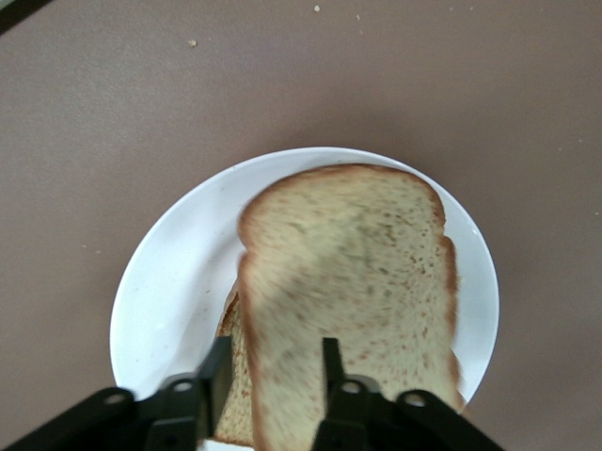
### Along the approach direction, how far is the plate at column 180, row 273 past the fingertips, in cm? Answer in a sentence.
The gripper's remaining advance to be level with the plate at column 180, row 273 is 3.9 centimetres.

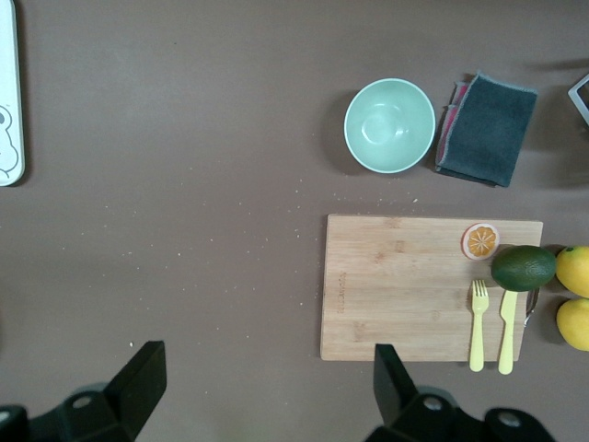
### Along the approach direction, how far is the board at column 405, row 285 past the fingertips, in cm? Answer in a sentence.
The gripper's remaining advance to be level with the board at column 405, row 285 is 37.5 centimetres.

